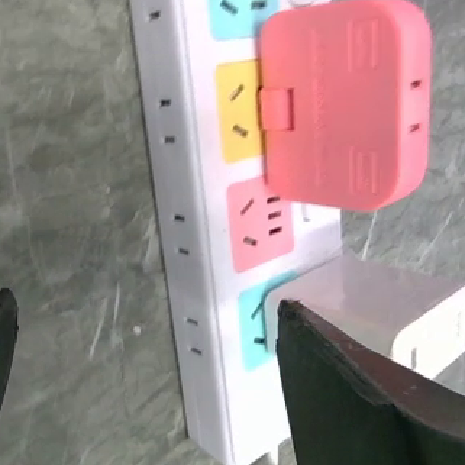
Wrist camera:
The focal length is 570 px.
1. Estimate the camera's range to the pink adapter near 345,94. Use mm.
176 millimetres.
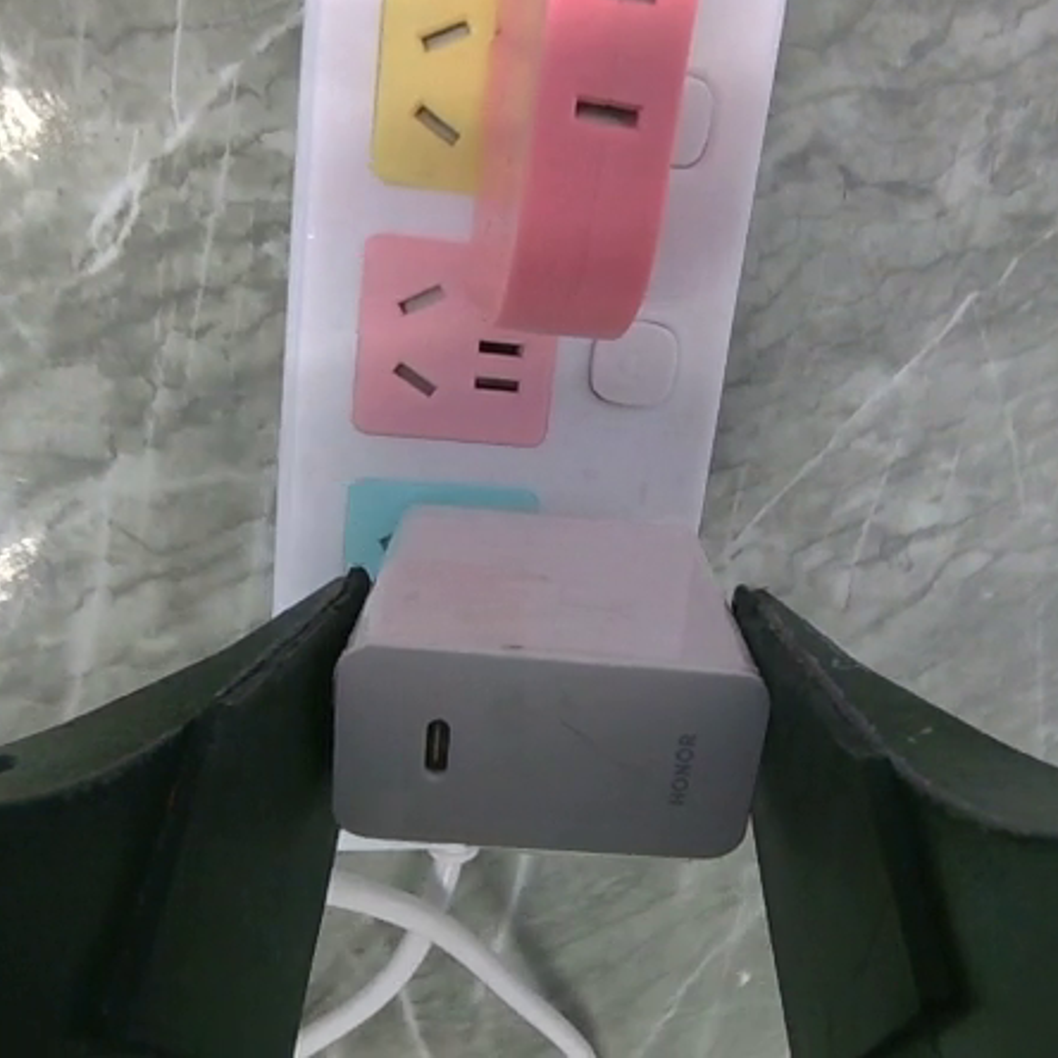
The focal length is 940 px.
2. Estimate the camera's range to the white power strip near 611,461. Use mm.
177 millimetres.
